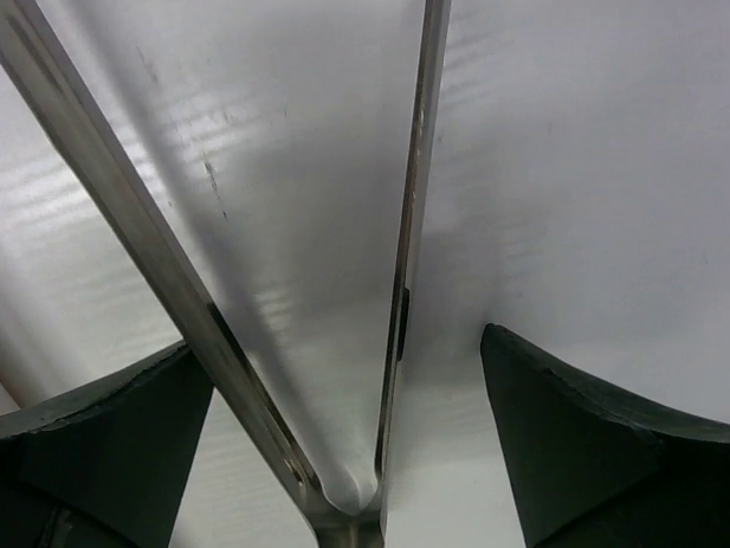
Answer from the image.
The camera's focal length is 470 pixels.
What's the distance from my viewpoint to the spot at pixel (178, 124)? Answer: about 12.6 cm
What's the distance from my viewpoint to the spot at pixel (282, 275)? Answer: about 14.2 cm
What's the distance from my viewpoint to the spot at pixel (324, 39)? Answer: about 12.0 cm
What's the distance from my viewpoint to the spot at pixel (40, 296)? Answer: about 14.2 cm
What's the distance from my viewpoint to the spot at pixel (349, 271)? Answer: about 14.2 cm
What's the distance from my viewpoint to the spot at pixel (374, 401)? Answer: about 15.8 cm
